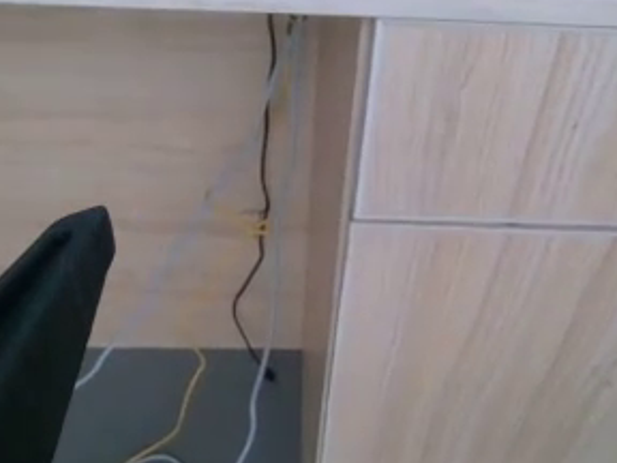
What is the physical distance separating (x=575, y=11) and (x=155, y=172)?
76.7 cm

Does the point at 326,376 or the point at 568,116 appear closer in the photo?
the point at 568,116

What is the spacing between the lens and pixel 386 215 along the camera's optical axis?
1.447ft

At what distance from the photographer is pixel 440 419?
584mm

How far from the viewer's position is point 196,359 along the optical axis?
1.27 metres

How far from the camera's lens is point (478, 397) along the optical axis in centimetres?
56.4

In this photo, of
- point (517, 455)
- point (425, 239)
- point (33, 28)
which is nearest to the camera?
point (425, 239)

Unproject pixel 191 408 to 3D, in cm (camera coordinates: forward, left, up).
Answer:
(121.4, 20.1, -30.7)

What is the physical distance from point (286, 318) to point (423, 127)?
0.87m

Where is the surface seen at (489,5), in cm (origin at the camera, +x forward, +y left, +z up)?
(33.4, -8.6, 10.6)

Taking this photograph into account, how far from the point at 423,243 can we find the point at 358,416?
7.72 inches

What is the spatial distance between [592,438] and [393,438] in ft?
0.59

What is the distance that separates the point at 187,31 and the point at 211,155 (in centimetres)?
18.8

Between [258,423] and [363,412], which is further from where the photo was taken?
[258,423]

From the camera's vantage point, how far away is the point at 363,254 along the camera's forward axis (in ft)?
1.50

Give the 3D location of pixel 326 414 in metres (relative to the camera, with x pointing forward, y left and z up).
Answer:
(0.578, -0.015, -0.152)

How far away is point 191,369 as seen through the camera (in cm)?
126.1

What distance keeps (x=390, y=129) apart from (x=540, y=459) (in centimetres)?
39.6

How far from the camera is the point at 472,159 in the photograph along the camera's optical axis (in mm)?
407

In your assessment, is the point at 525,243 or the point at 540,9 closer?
the point at 540,9

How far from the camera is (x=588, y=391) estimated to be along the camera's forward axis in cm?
56.3

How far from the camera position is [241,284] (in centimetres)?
117.9

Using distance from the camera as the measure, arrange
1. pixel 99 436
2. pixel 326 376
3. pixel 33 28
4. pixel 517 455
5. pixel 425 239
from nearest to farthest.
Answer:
pixel 425 239
pixel 326 376
pixel 517 455
pixel 33 28
pixel 99 436
